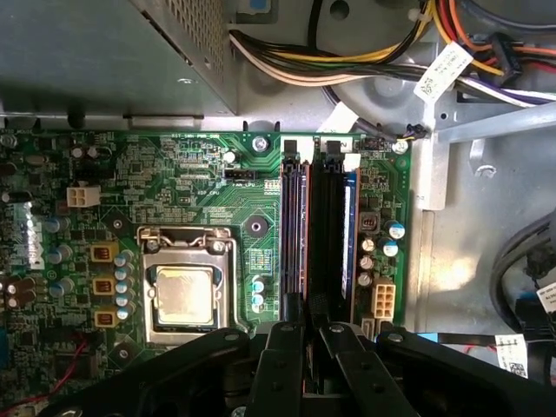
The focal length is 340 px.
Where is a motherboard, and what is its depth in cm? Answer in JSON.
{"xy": [148, 241], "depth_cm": 18.2}
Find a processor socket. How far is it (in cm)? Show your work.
Pixel: (184, 301)
Endpoints: (184, 267), (184, 325)
Size in the image = 325 - 267 = 58 px
Actual size ≈ 3.3 cm
Distance from the camera = focal length × actual size / size in the image = 340 × 3.3 / 58 = 19.3 cm
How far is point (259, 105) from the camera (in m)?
0.18
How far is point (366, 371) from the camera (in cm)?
8.8
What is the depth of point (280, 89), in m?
0.18
